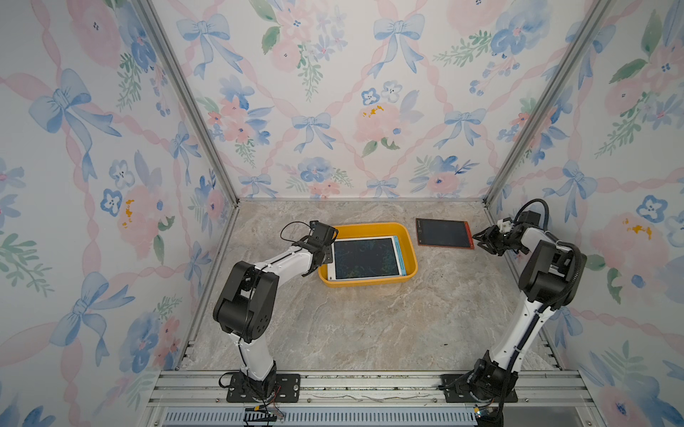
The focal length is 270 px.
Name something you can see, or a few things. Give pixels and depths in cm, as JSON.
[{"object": "aluminium front rail frame", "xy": [326, 398], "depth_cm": 74.3}]
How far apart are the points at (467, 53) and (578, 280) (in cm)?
69.6
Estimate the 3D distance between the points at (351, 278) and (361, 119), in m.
0.577
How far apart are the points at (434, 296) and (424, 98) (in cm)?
68.9
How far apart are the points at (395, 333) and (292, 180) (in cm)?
75.5
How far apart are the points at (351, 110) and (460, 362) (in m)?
0.899
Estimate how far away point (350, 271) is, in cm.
97.1
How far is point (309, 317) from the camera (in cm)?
88.8
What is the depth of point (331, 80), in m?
0.872
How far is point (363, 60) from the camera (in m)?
0.829
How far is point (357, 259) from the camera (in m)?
0.998
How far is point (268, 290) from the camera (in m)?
0.493
